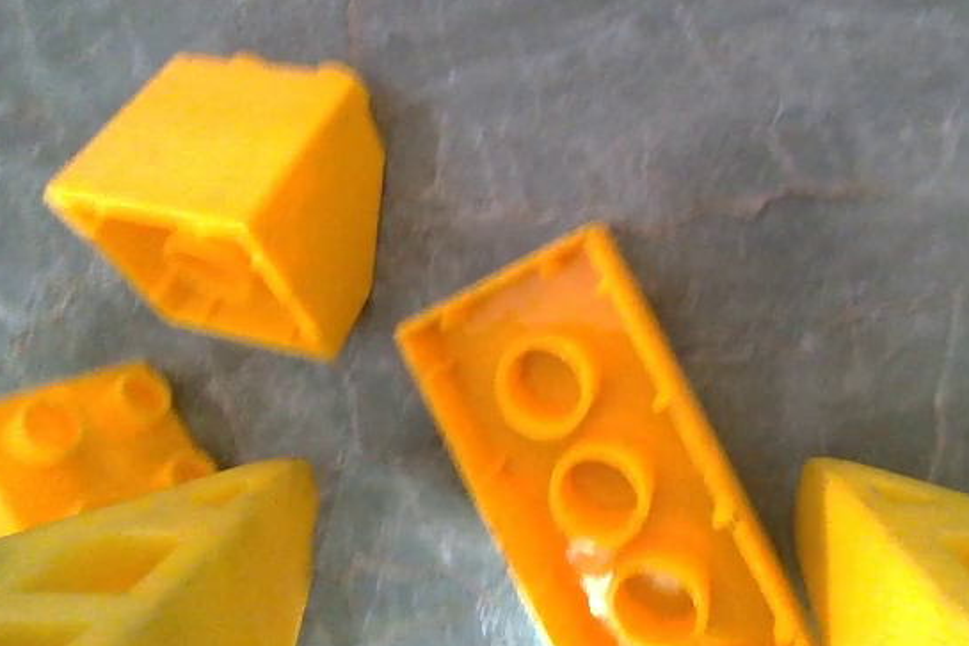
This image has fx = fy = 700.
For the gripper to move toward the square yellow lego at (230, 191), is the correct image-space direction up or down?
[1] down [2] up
[2] up
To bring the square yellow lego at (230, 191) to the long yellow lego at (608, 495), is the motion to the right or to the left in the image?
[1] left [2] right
[2] right
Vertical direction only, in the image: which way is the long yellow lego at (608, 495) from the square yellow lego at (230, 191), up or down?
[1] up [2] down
[2] down
